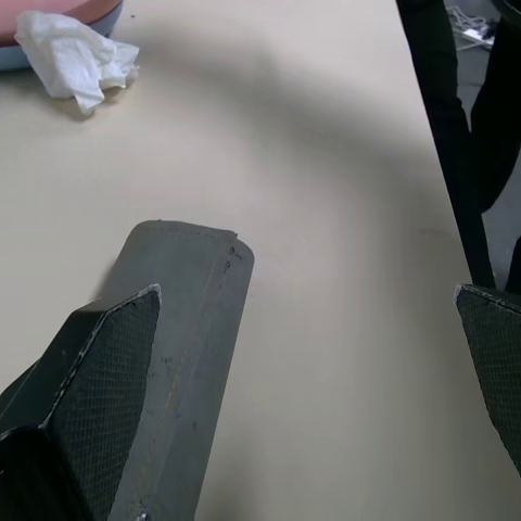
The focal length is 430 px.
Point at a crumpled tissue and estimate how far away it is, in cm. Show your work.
Pixel: (75, 67)
Endpoints: (53, 97), (86, 25)
Size in the image = √((86 - 53)² + (97 - 25)²) = 79 px
Real size ≈ 5.3 cm
Depth = focal length · real size / size in the image = 430 · 5.3 / 79 = 28.8 cm
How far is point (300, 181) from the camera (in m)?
0.261
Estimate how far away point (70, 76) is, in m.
0.279
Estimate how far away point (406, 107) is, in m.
0.322
